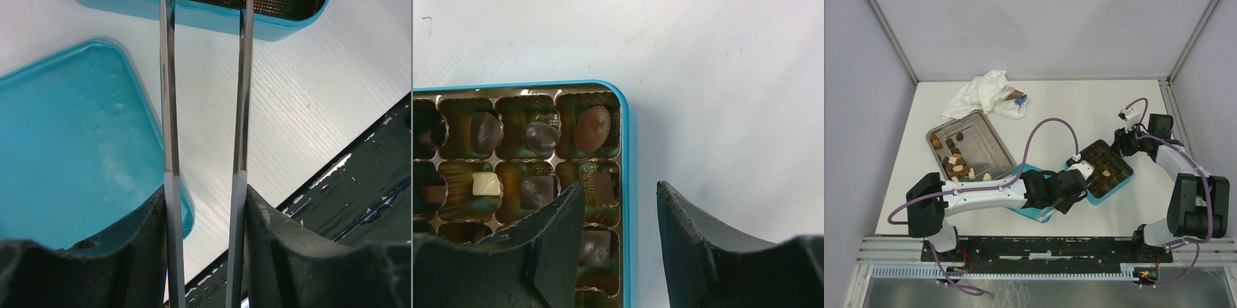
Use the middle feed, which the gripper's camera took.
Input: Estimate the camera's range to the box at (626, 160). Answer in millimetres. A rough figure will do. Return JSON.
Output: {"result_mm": 168}
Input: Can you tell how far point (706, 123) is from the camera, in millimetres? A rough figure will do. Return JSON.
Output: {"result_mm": 214}
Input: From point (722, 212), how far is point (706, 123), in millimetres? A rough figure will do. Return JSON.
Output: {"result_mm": 69}
